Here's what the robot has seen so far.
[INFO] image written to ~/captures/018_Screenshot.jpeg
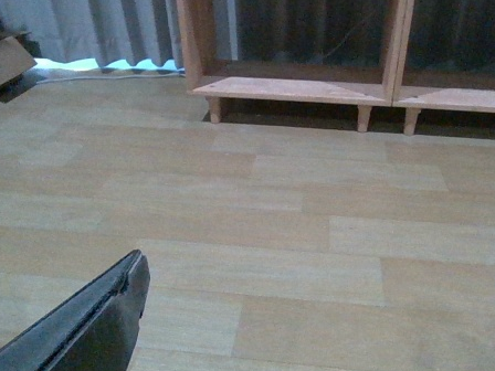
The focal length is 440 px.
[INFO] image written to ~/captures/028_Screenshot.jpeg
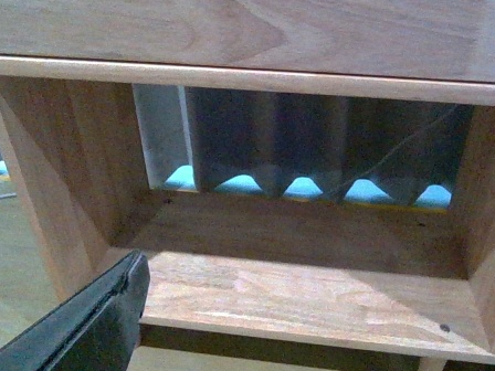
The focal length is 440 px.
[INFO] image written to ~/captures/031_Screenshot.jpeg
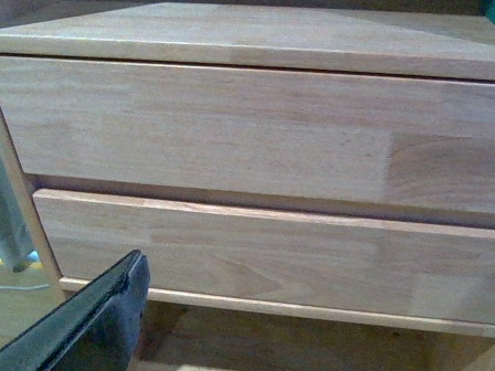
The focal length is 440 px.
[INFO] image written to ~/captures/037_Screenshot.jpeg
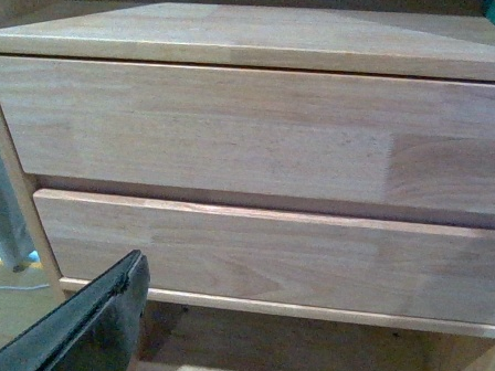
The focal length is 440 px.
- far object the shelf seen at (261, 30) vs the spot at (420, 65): the shelf seen at (261, 30)
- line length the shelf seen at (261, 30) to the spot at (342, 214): 201 millimetres
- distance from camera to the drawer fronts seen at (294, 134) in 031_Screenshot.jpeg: 403 millimetres
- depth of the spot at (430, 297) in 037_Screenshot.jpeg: 484 millimetres
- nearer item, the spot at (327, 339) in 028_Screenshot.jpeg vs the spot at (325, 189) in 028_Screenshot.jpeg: the spot at (327, 339) in 028_Screenshot.jpeg
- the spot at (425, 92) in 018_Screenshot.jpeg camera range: 1325 millimetres
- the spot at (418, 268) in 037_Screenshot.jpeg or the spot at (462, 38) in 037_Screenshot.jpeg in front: the spot at (462, 38) in 037_Screenshot.jpeg
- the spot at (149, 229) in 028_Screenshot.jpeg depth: 744 millimetres
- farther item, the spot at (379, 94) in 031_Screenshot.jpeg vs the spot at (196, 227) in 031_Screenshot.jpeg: the spot at (196, 227) in 031_Screenshot.jpeg
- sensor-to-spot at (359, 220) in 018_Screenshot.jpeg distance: 943 millimetres
